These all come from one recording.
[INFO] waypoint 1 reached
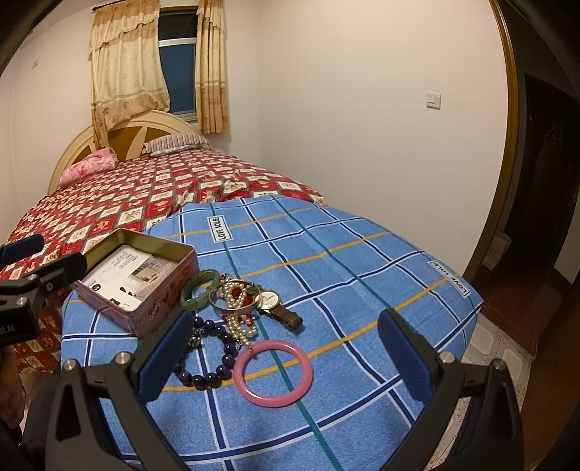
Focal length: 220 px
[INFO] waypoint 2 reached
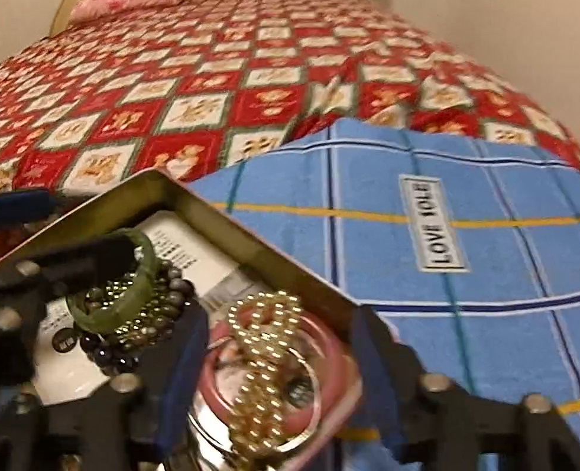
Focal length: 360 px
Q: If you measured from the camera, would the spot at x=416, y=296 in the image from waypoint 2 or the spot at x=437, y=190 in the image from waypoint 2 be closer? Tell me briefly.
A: Going with the spot at x=416, y=296 in the image from waypoint 2.
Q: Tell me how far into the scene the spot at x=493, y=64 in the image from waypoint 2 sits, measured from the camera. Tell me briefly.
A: 157cm or so.
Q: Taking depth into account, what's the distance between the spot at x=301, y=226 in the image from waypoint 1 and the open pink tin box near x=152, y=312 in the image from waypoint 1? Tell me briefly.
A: Looks like 31cm.
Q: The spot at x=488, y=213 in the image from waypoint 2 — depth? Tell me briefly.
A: 27cm.
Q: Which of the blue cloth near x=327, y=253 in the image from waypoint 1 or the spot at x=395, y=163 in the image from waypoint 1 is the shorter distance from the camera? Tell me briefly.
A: The blue cloth near x=327, y=253 in the image from waypoint 1 is closer to the camera.
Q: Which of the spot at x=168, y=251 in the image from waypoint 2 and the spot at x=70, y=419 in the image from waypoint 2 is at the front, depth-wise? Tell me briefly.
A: The spot at x=70, y=419 in the image from waypoint 2 is closest.
